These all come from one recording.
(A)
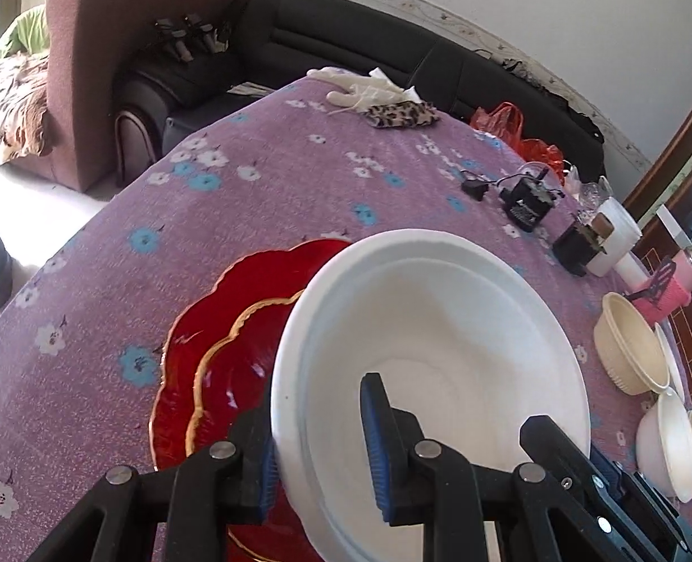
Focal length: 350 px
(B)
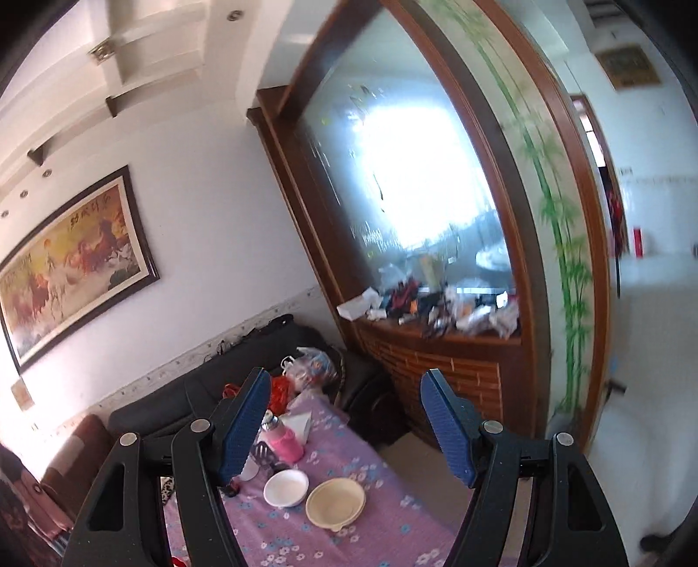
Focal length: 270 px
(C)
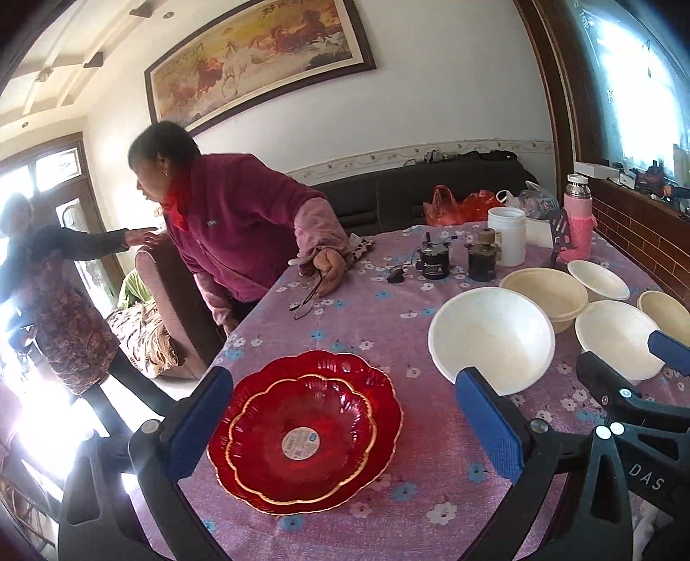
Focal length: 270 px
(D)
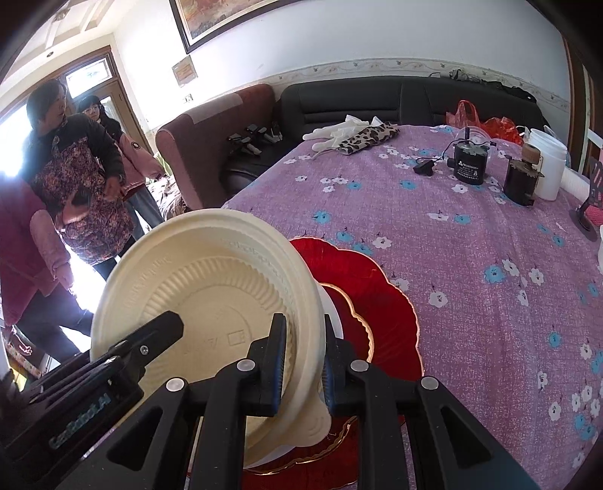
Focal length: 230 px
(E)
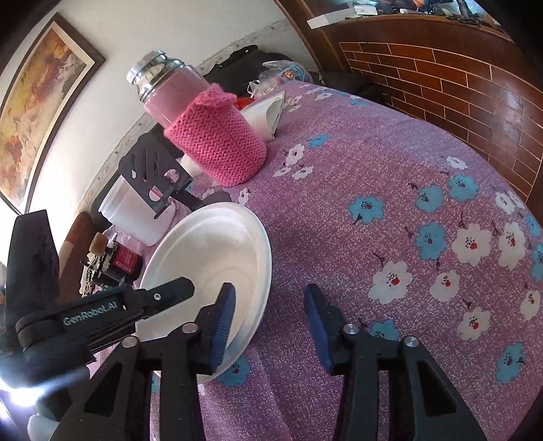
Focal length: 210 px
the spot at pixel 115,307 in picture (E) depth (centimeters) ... 8
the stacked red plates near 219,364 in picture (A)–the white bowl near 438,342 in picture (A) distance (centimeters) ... 11
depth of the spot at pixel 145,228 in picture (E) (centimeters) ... 27
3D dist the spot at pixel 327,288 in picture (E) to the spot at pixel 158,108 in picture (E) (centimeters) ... 21
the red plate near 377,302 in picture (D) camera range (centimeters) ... 15
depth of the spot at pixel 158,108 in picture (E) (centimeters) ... 15
